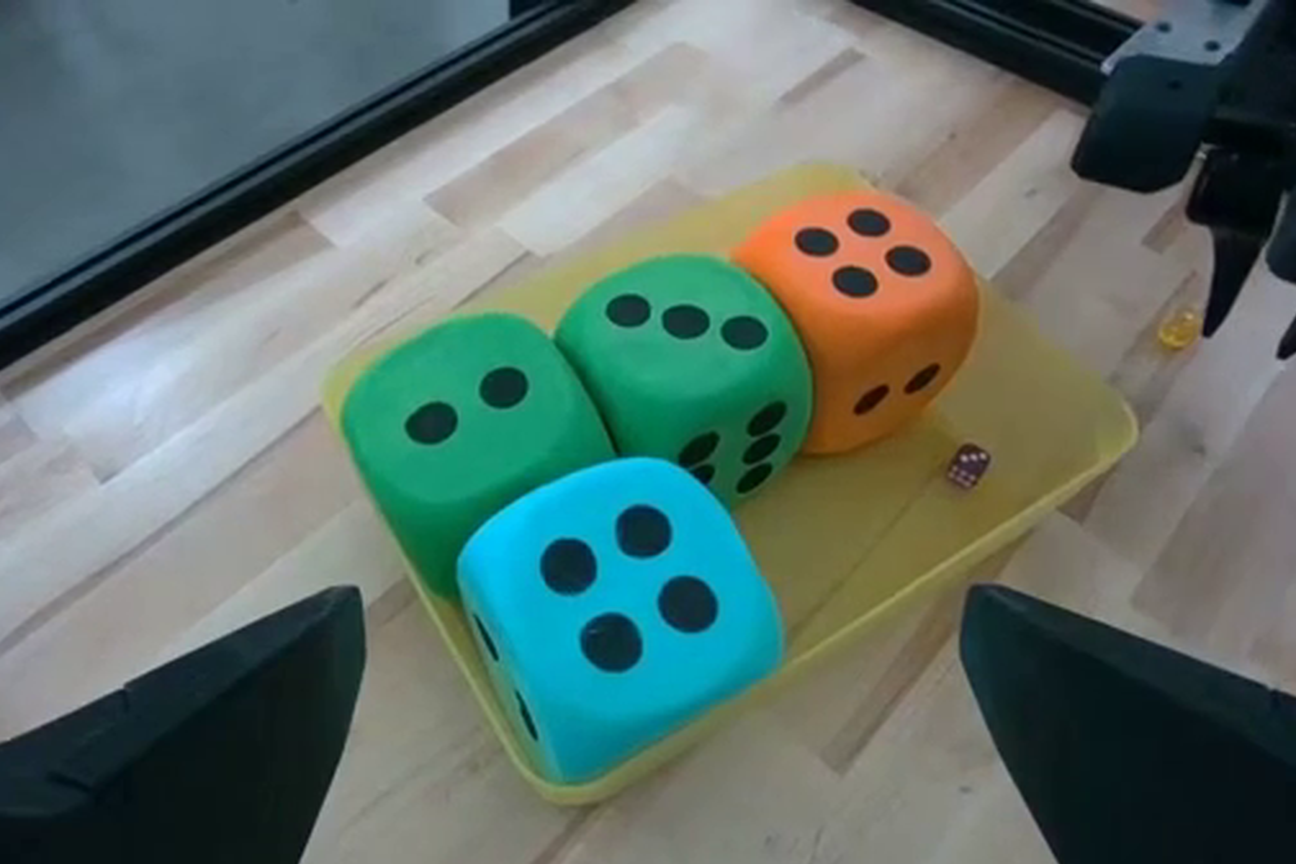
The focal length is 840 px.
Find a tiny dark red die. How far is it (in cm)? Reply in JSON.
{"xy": [965, 464], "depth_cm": 35.5}
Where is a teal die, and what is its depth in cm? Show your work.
Location: (613, 605)
Endpoints: (547, 485), (682, 727)
Size in the image = √((682 - 547)² + (727 - 485)²) = 277 px
True size ≈ 8.0 cm
Depth = focal length · true size / size in the image = 840 · 8.0 / 277 = 24.3 cm
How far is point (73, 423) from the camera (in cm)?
38.2
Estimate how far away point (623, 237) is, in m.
0.45
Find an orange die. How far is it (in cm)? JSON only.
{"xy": [865, 307], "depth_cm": 30.6}
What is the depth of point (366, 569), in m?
0.34
